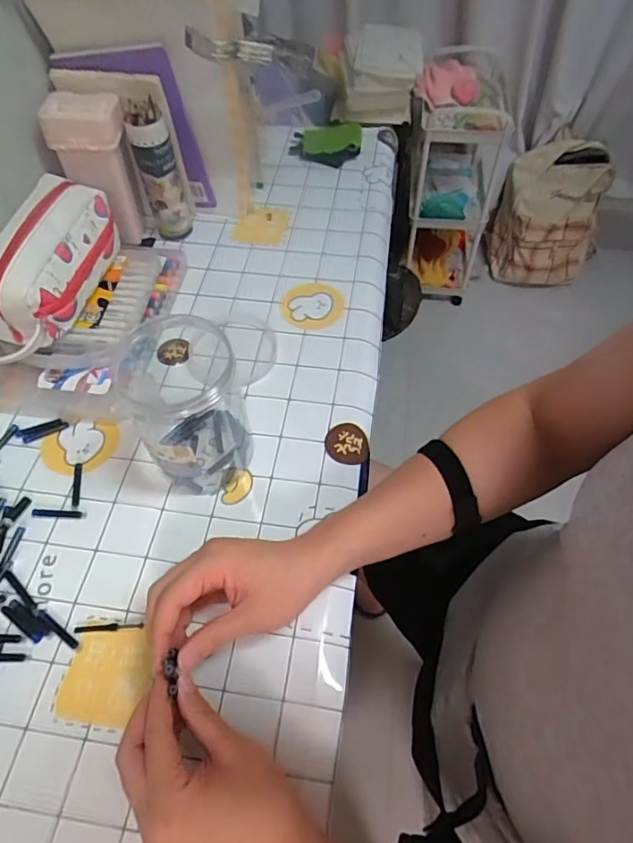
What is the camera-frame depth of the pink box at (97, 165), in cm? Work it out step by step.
Edge pixels: (96, 93), (126, 244)
Physical size parallel to the image plane ≈ 19.4 cm
Size in the image = √((126 − 96)² + (244 − 93)²) = 154 px
Focal length ≈ 530 px
Distance from the camera = focal length × physical size ÷ size in the image = 530 × 19.4 ÷ 154 = 66.8 cm
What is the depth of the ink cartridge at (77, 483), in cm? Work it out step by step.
Edge pixels: (78, 463), (74, 508)
Physical size parallel to the image plane ≈ 4.5 cm
Size in the image = √((78 − 74)² + (508 − 463)²) = 45 px
Distance from the camera = focal length × physical size ÷ size in the image = 530 × 4.5 ÷ 45 = 53.0 cm
